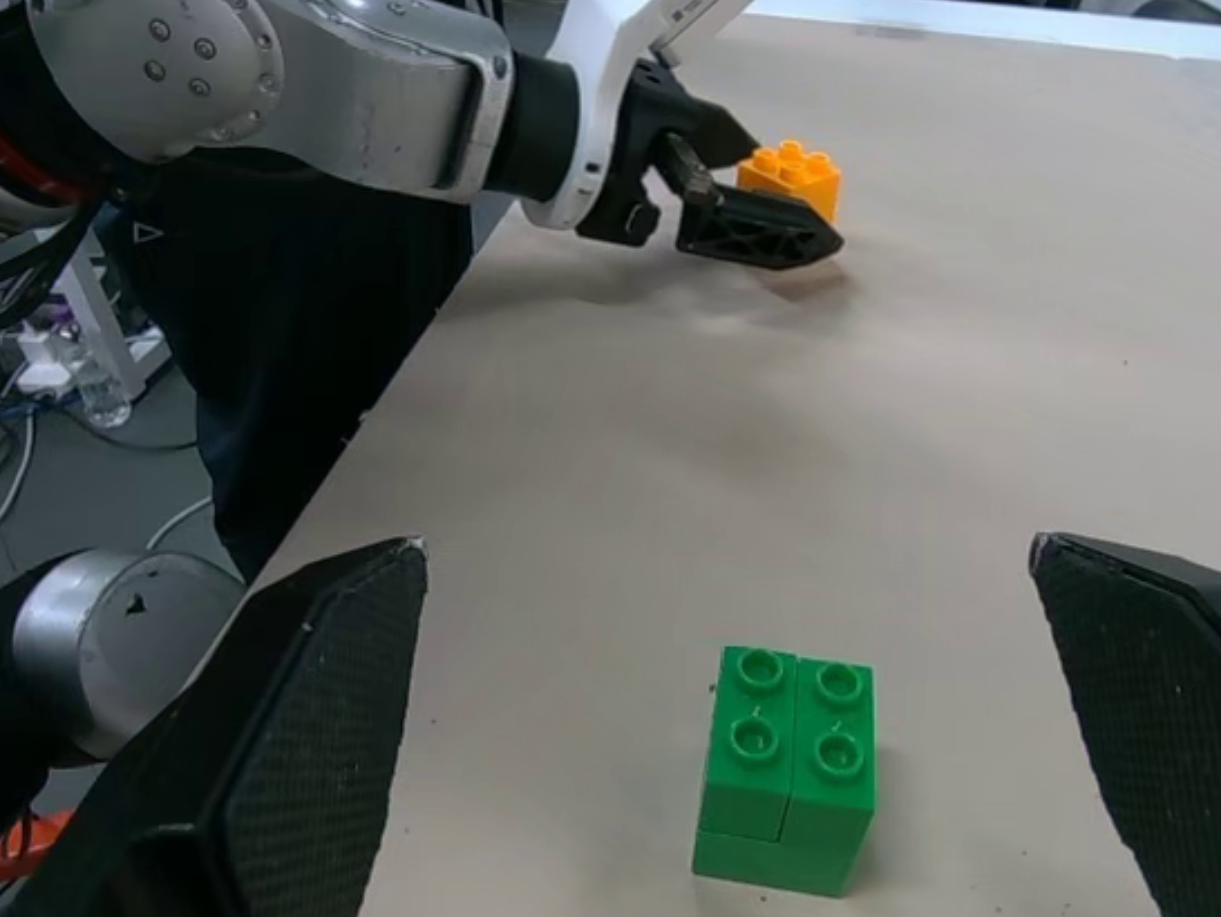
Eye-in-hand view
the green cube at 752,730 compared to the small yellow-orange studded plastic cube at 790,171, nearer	the green cube
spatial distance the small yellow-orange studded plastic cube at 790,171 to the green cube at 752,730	25 cm
